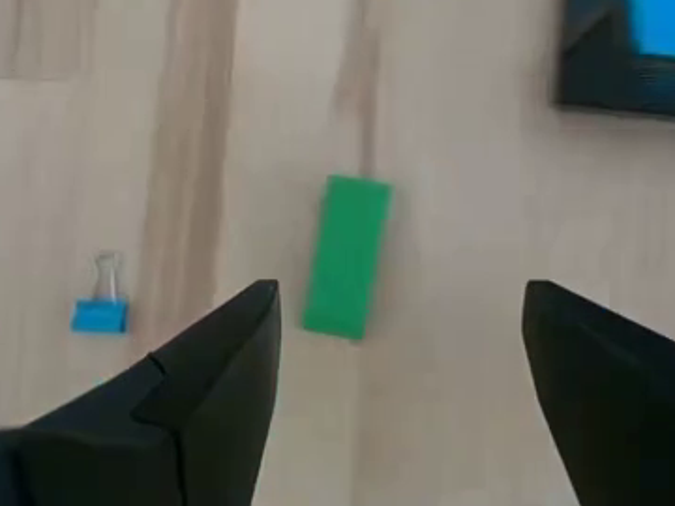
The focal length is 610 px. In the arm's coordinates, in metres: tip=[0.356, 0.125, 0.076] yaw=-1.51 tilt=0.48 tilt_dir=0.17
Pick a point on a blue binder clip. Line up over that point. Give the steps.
Blue binder clip: at (100, 310)
Spot straight below the gripper: (391, 288)
Gap right in the image ≈ -0.092 m
Gap up in the image ≈ -0.007 m
Image right, in the arm's axes = (cos(yaw), sin(yaw)) = (cos(-1.51), sin(-1.51)) = (0.061, -0.998)
Image up, in the arm's axes = (-sin(yaw), cos(yaw)) = (0.998, 0.061)
Move = gap right * image right + gap up * image up = -0.092 * (0.061, -0.998) + (-0.007) * (0.998, 0.061) = (-0.013, 0.091) m
Target = tip + move = (0.356, 0.125) + (-0.013, 0.091) = (0.343, 0.216) m
Distance to move = sqrt((-0.013)^2 + 0.091^2) = 0.092 m
Lined up before the move (within 0.02 m)? 0.092 >= 0.02, so no
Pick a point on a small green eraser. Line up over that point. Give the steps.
Small green eraser: at (344, 255)
Spot straight below the gripper: (391, 288)
Gap right in the image ≈ -0.014 m
Gap up in the image ≈ 0.010 m
Image right, in the arm's axes = (cos(yaw), sin(yaw)) = (cos(-1.51), sin(-1.51)) = (0.061, -0.998)
Image up, in the arm's axes = (-sin(yaw), cos(yaw)) = (0.998, 0.061)
Move = gap right * image right + gap up * image up = -0.014 * (0.061, -0.998) + 0.010 * (0.998, 0.061) = (0.009, 0.015) m
Target = tip + move = (0.356, 0.125) + (0.009, 0.015) = (0.365, 0.140) m
Distance to move = sqrt(0.009^2 + 0.015^2) = 0.017 m
Lined up before the move (within 0.02 m)? 0.017 < 0.02, so yes
